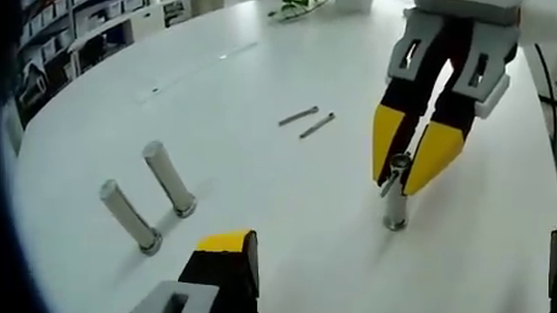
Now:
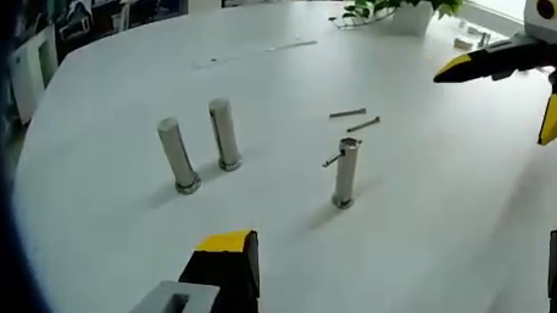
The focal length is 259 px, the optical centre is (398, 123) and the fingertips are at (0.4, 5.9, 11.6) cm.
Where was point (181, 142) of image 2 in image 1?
[128, 203]
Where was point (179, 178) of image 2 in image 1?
[140, 240]
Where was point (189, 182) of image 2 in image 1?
[150, 241]
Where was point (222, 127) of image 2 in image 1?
[163, 172]
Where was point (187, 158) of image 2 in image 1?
[140, 218]
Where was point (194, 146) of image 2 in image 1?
[144, 202]
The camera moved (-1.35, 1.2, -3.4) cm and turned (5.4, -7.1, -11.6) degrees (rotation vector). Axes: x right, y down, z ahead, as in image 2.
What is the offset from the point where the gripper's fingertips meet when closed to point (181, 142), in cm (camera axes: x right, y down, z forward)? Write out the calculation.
Match in image 1: (128, 203)
Lens distortion: too large to triangulate
Estimated depth ≈ 15.1 cm
Right of the camera ≈ -17.2 cm
Down from the camera ≈ 1.5 cm
From the fingertips = (right, down, depth) - fingertips = (-17.2, 1.5, 15.1) - (0.4, 5.9, 11.6) = (-17.6, -4.4, 3.5) cm
Would the fingertips close on that exact spot? no
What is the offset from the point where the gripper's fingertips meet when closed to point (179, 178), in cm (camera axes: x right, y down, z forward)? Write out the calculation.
Match in image 1: (140, 240)
Lens distortion: too large to triangulate
Estimated depth ≈ 15.4 cm
Right of the camera ≈ -18.3 cm
Down from the camera ≈ 4.6 cm
From the fingertips = (right, down, depth) - fingertips = (-18.3, 4.6, 15.4) - (0.4, 5.9, 11.6) = (-18.7, -1.3, 3.8) cm
Would the fingertips close on that exact spot? no
